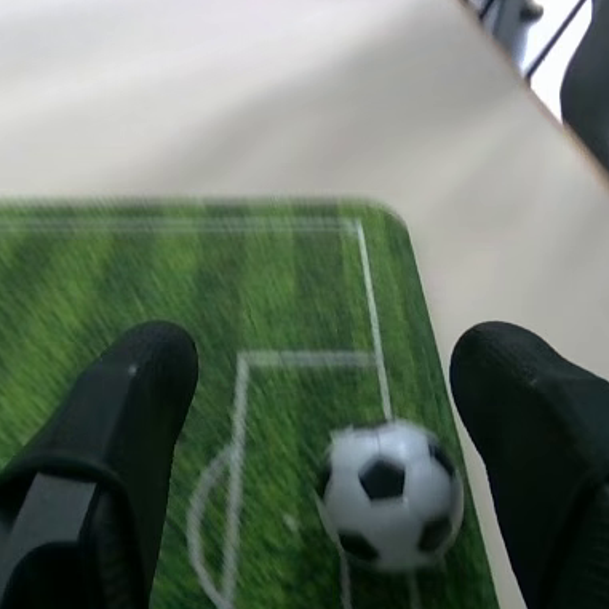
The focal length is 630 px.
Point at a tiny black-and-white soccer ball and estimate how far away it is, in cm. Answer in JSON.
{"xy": [389, 485], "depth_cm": 9.8}
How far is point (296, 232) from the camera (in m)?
0.179
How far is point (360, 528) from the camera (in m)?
0.099
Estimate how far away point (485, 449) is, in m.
0.096
